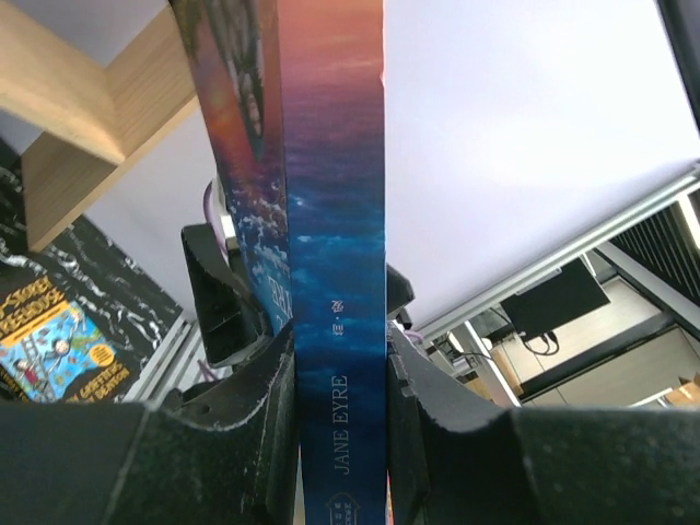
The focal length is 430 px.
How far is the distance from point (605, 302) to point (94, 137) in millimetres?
974

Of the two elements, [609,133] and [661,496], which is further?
[609,133]

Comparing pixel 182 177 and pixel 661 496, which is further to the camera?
pixel 182 177

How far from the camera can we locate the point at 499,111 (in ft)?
2.363

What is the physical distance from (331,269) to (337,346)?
0.020 m

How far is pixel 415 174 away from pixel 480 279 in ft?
0.861

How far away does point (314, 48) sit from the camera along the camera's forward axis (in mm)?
90

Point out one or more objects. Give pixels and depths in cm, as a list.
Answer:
- Treehouse book (54, 346): 54.2 cm
- shelf side panel (65, 103): 51.6 cm

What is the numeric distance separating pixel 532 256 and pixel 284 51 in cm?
84.4

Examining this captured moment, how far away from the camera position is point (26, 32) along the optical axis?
0.532 m

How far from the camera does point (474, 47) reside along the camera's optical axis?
67.4cm

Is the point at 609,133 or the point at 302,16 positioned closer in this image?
the point at 302,16

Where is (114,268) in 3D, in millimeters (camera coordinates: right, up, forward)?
(-411, -3, 734)

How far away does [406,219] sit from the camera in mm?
804

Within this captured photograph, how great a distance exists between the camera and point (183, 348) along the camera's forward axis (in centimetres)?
77.9

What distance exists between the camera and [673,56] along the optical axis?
0.689m

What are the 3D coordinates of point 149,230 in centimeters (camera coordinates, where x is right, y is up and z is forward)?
(-37.6, 6.8, 78.9)

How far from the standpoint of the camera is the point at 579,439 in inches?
1.64
